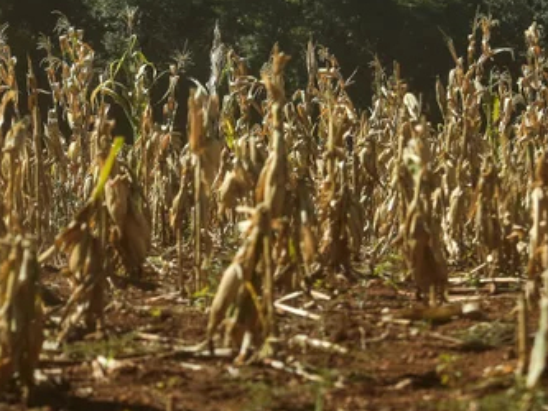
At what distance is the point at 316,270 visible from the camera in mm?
5548

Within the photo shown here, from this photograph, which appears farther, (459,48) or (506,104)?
(459,48)

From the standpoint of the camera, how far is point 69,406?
3.67 meters

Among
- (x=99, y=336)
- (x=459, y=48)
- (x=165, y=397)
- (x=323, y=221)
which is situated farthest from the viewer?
(x=459, y=48)

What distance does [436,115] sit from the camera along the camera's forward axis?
2928 cm

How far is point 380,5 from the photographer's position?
4327 centimetres

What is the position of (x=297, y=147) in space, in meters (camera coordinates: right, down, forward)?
(0.10, -0.27, 6.30)

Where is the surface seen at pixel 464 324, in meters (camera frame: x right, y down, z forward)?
(0.63, 0.39, 4.60)

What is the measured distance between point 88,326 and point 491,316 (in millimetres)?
1361

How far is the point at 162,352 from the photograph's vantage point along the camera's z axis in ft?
14.1

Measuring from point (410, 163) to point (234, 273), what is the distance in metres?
1.06

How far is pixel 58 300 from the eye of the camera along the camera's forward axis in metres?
5.12

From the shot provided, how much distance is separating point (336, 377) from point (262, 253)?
0.41m

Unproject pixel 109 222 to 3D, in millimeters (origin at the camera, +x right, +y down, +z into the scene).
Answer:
(-626, 66, 5243)

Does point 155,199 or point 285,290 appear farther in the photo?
point 155,199

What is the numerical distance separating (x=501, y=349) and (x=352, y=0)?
3939cm

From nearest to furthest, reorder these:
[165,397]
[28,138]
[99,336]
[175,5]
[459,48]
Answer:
1. [165,397]
2. [99,336]
3. [28,138]
4. [175,5]
5. [459,48]

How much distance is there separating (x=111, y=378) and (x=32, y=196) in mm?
2494

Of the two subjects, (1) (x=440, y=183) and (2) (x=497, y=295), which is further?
(1) (x=440, y=183)

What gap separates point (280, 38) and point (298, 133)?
1303 inches

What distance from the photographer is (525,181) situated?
635 centimetres

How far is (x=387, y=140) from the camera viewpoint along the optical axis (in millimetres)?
7916

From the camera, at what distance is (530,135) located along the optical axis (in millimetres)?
6726
